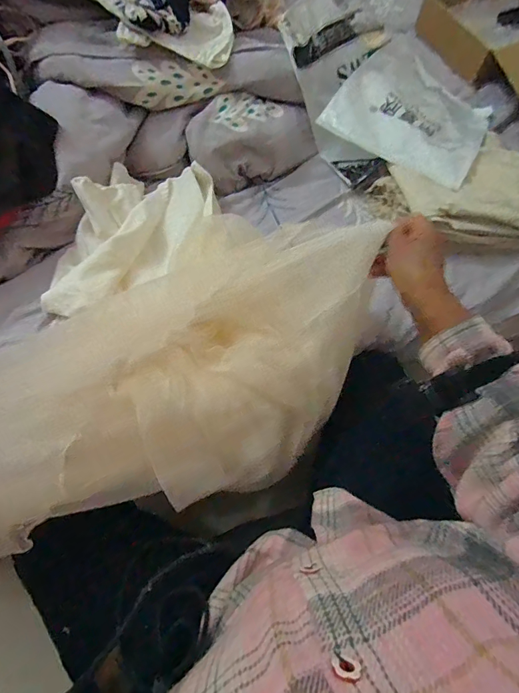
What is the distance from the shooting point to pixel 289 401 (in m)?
0.51

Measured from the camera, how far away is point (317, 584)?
0.26m

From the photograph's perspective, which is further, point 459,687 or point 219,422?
point 219,422

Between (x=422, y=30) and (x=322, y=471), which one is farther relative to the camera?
(x=422, y=30)

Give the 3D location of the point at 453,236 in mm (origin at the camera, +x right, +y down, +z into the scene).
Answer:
(332, -189, 652)

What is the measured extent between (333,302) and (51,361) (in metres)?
0.35

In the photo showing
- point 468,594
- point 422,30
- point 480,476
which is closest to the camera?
point 468,594

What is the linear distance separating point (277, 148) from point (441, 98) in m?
0.46

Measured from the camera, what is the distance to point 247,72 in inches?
26.29

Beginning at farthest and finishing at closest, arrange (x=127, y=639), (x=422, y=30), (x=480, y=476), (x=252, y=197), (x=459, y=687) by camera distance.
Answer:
(x=422, y=30) > (x=252, y=197) > (x=127, y=639) > (x=480, y=476) > (x=459, y=687)

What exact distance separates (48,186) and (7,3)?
31.5cm

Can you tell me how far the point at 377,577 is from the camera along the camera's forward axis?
0.25 m

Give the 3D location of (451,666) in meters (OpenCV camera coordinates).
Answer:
(0.093, 0.156, 0.186)

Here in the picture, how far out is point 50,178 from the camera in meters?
0.59

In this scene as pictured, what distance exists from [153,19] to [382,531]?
78.2 centimetres

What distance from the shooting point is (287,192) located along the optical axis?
733 millimetres

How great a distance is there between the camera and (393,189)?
678 mm

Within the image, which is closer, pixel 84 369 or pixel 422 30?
pixel 84 369

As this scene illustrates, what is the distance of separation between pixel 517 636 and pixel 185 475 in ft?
1.14

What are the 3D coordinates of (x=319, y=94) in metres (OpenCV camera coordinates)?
(0.115, -0.484, 0.732)

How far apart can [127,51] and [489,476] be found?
2.571ft

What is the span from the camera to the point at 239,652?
0.782 feet

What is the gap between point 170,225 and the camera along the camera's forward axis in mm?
657
